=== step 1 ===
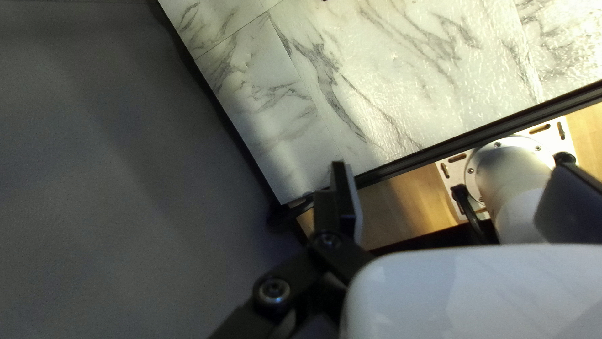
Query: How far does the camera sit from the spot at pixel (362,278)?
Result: 3.1 in.
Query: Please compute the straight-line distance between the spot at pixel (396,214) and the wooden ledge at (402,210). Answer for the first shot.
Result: 0.5 in.
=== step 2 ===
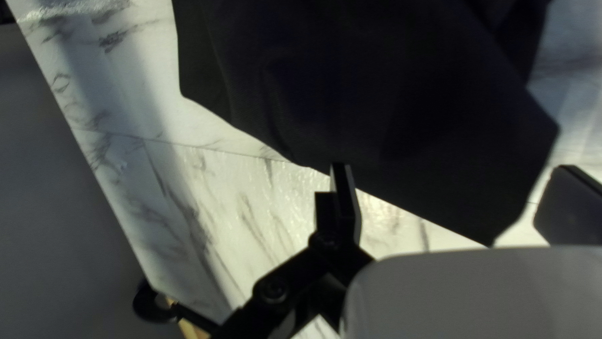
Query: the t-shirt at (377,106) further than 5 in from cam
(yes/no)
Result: Yes.
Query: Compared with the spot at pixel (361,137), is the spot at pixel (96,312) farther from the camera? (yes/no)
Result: Yes.
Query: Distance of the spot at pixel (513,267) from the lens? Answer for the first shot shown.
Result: 3.0 in.
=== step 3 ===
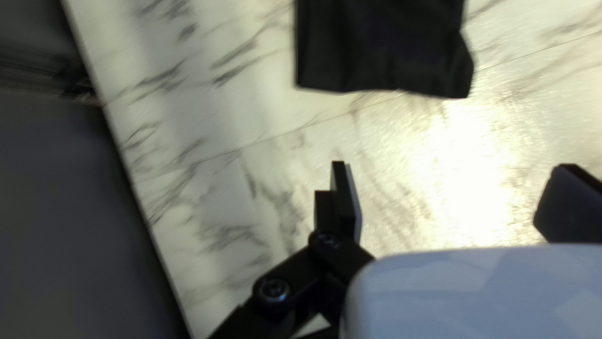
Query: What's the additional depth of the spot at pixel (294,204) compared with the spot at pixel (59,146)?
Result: 4.2 in.
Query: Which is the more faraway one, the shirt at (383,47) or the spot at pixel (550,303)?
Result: The shirt at (383,47).
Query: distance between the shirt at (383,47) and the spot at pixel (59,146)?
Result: 16.5 in.
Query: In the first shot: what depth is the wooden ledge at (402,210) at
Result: 24.7 in.
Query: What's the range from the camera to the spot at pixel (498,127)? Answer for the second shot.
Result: 5.8 in.
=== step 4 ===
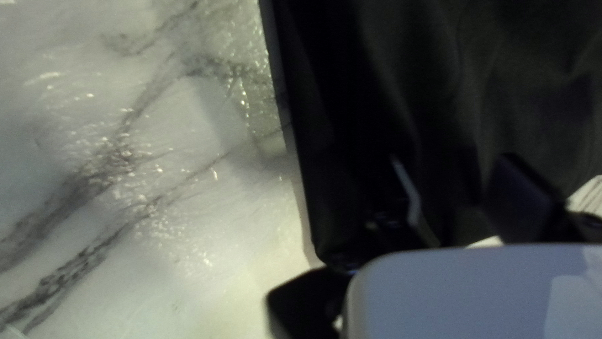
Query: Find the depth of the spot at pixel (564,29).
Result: 7.5 in.
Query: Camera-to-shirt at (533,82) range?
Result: 7.7 in.
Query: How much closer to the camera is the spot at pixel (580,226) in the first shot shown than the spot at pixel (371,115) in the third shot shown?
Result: 14.8 in.
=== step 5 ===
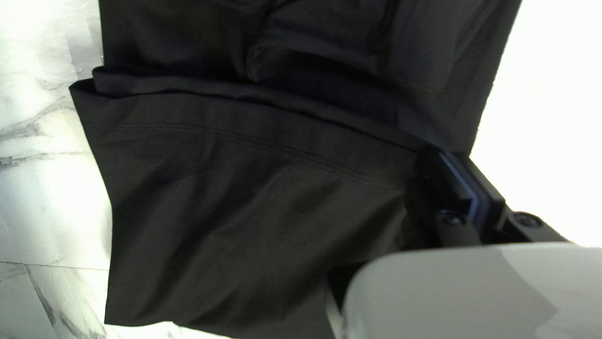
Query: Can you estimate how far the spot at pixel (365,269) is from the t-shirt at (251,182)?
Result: 5.8 in.
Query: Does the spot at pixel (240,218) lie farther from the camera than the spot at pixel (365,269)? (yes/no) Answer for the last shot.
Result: Yes.
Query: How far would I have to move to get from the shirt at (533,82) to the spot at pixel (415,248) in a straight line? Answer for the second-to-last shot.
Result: 6.1 in.
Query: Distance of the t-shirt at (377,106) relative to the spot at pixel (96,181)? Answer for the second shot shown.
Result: 19.2 in.
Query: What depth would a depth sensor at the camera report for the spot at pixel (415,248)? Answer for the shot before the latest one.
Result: 4.1 in.
